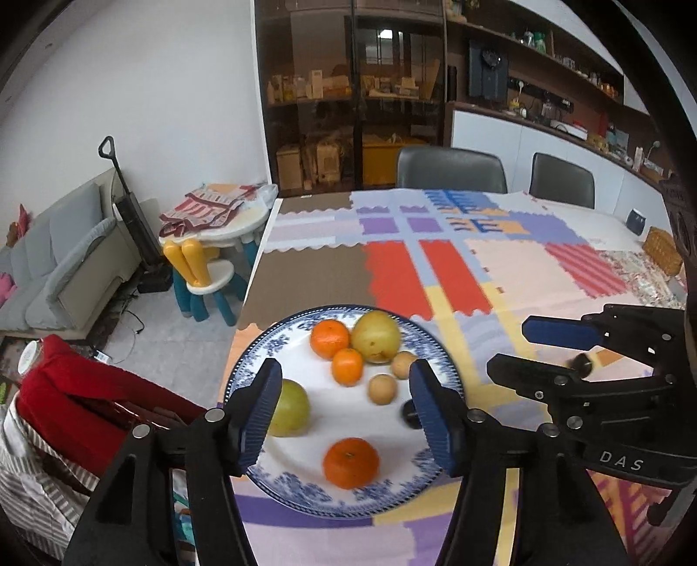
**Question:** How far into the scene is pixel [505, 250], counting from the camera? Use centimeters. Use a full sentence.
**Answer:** Along the camera's viewing axis, pixel [505, 250] is 41.2 cm out.

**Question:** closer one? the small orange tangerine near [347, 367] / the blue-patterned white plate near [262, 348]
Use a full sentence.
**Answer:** In the comparison between the small orange tangerine near [347, 367] and the blue-patterned white plate near [262, 348], the closer to the camera is the small orange tangerine.

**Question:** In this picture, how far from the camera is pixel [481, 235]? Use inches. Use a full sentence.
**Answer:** From the viewpoint of this photo, pixel [481, 235] is 17.8 in away.

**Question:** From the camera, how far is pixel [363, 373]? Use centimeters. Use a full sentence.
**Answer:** Seen from the camera, pixel [363, 373] lies at a depth of 24.7 cm.

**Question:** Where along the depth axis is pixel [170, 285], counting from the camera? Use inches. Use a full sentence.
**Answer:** Pixel [170, 285] lies at roughly 60.0 in from the camera.

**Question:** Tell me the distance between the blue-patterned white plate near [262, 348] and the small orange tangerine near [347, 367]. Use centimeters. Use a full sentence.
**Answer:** Measured in 3D, the distance from the blue-patterned white plate near [262, 348] to the small orange tangerine near [347, 367] is 9.4 cm.

